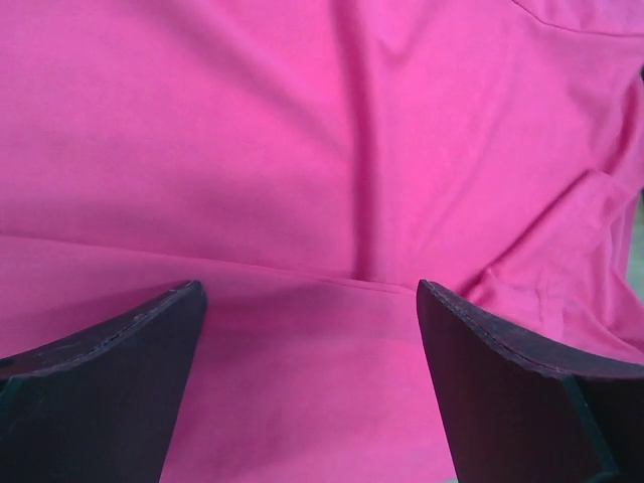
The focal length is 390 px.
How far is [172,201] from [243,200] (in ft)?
0.088

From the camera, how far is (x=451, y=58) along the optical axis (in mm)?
206

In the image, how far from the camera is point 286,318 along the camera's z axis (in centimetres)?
16.4

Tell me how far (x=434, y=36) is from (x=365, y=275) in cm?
12.7

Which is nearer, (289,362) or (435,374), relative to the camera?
(435,374)

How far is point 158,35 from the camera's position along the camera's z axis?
13.6 cm

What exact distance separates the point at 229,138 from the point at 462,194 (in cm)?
13.3

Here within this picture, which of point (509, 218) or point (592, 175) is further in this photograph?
point (592, 175)

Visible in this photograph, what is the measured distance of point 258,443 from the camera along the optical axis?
163mm

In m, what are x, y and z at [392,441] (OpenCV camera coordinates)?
(0.035, 0.099, 0.200)

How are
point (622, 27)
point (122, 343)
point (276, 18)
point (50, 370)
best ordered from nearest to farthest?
1. point (50, 370)
2. point (122, 343)
3. point (276, 18)
4. point (622, 27)

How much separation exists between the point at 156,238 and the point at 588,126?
0.299 meters

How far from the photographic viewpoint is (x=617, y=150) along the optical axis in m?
0.296

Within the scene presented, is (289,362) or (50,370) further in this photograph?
(289,362)

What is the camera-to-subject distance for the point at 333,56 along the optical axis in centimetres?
17.1

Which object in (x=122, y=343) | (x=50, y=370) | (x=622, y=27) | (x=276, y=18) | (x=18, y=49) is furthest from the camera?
(x=622, y=27)

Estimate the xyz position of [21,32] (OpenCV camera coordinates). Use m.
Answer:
(-0.091, -0.064, 0.117)

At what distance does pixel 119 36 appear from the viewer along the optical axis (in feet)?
0.425

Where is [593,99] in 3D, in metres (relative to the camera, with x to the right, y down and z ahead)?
(0.192, -0.106, 0.278)

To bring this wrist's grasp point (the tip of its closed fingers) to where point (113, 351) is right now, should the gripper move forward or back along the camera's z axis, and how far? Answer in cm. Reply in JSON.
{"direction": "back", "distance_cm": 6.2}

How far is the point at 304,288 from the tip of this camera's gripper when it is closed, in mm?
16

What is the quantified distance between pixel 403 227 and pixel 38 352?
0.509ft

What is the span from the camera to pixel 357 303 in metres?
0.179

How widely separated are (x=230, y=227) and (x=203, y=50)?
6.6cm

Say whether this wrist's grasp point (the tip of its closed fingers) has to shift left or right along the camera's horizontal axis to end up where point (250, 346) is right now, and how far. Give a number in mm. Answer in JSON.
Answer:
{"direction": "left", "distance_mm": 24}

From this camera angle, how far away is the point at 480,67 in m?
0.218

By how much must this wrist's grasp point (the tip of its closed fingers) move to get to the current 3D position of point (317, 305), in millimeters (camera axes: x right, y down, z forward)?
(3, 9, 20)
